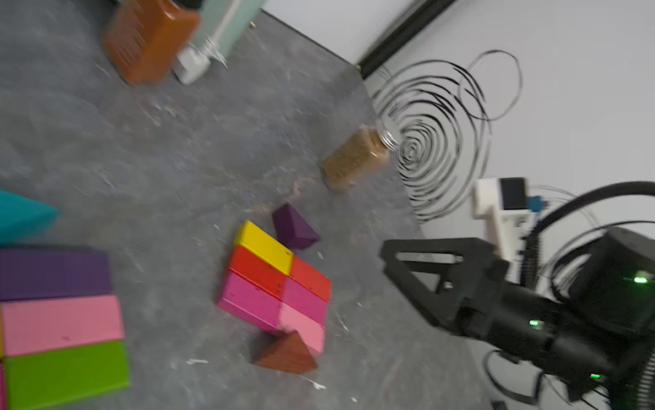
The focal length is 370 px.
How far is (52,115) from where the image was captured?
0.980ft

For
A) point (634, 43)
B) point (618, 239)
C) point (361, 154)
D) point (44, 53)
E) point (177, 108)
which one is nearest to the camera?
point (618, 239)

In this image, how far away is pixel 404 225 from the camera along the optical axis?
0.68 m

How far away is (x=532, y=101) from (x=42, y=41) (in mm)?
704

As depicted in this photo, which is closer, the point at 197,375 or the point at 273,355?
the point at 197,375

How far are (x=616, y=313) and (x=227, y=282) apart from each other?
1.017 feet

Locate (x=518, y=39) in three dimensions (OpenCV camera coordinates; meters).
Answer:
(0.354, -0.280, 0.707)

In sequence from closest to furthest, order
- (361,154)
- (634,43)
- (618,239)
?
(618,239)
(361,154)
(634,43)

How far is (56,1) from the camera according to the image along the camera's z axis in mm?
350

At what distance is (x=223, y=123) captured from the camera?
43.8 centimetres

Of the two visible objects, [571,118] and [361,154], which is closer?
[361,154]

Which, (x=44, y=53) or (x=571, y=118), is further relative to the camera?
(x=571, y=118)

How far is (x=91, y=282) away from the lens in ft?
0.81

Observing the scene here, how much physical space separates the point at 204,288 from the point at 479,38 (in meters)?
0.69

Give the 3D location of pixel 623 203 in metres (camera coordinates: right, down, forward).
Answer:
(0.482, 0.000, 0.586)

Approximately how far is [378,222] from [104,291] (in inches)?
16.94

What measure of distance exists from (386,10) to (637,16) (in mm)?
423

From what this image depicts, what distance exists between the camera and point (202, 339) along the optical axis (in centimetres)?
29.8

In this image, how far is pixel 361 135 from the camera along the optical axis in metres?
0.50

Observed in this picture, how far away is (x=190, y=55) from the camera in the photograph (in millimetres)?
394

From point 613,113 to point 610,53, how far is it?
91 millimetres

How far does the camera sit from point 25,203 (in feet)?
0.75

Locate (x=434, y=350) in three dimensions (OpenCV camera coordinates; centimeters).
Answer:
(17.1, 21.9, 56.1)
